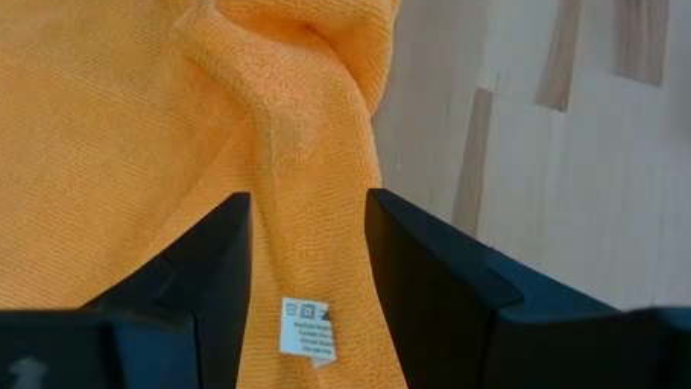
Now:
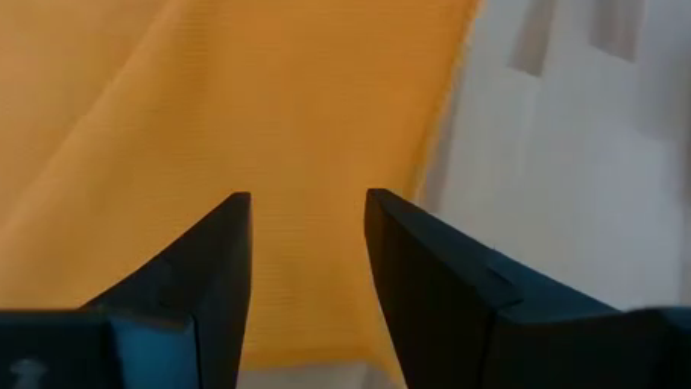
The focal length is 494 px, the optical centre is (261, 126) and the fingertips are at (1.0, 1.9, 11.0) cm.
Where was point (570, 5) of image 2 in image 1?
[591, 38]
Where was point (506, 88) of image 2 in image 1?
[533, 123]
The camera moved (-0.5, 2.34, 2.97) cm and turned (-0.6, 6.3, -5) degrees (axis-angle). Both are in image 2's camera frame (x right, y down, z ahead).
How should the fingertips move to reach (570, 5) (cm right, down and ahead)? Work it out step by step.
In image 1: (591, 38)
Lens distortion: small
Without the rotation = (591, 38) rotated by (0.6, -6.3, 5) degrees = (524, 63)
Shift in y = 63 - 5 = 58 px
Pixels from centre = 63 - 126 = -63 px
Depth = (focal length × move down - pixels from centre × move ahead) / shift = (494 × 2.34 - (-63) × 2.97) / 58 = (1155.96 - (-187.11)) / 58 = 1343.07 / 58 = 23.2 cm
Right of the camera ≈ 14.7 cm
Down from the camera ≈ -5.8 cm
From the fingertips = (right, down, depth) - fingertips = (14.7, -5.8, 23.2) - (1.0, 1.9, 11.0) = (13.7, -7.7, 12.2) cm
Would the fingertips close on that exact spot? no
